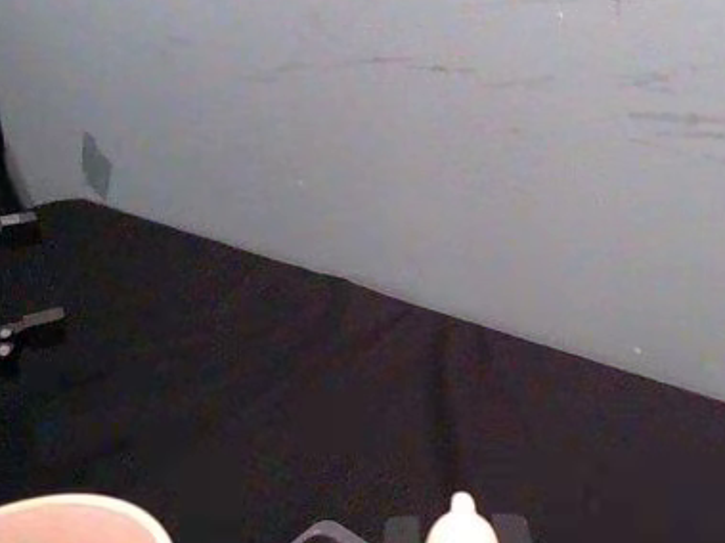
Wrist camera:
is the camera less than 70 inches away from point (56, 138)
yes
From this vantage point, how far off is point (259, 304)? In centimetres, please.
about 58.9 centimetres
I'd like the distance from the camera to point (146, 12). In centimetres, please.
about 64.8 centimetres
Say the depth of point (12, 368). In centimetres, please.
about 36.1 centimetres
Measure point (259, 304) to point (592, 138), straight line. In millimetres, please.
about 290 millimetres
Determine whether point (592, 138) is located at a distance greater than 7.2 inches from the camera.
yes
